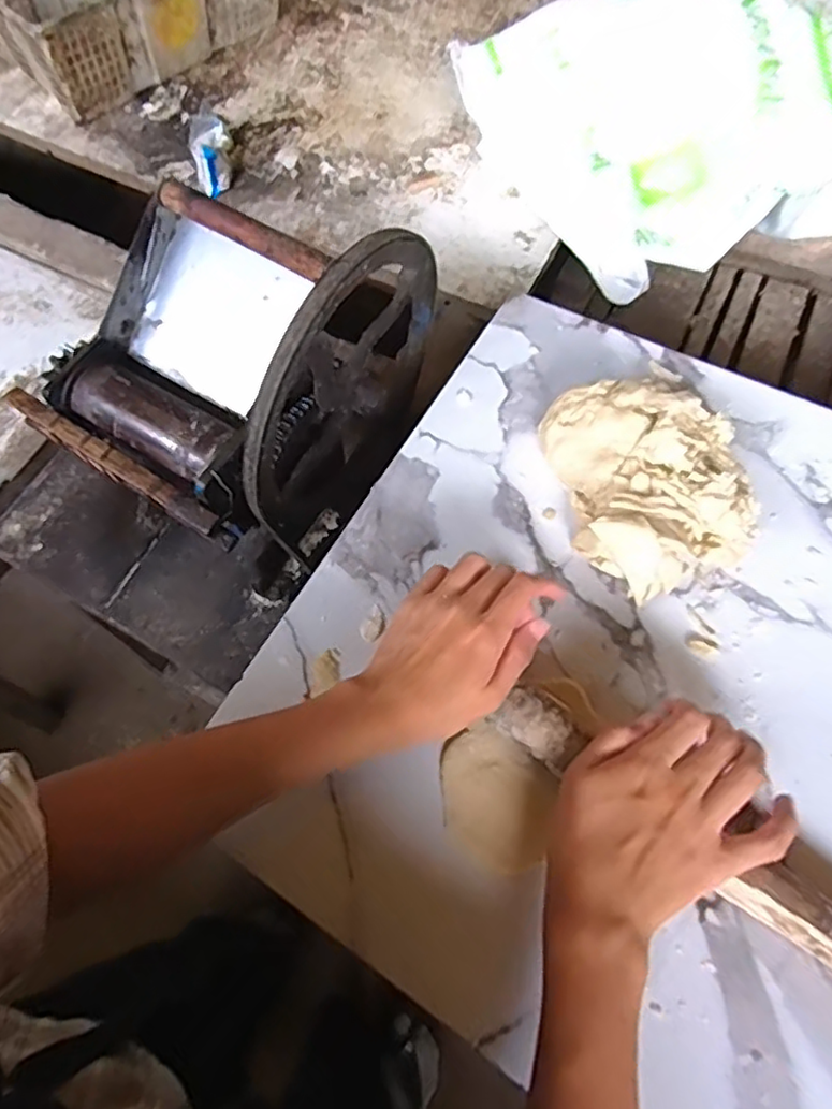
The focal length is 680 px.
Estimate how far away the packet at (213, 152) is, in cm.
100.3
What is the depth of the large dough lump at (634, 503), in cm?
47.2
